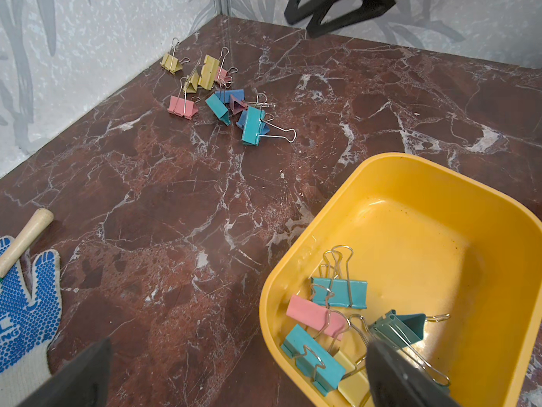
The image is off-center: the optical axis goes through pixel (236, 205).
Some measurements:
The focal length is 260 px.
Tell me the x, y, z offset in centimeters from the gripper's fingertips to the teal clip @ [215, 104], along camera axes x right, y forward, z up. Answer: [-3.3, 33.5, 20.8]
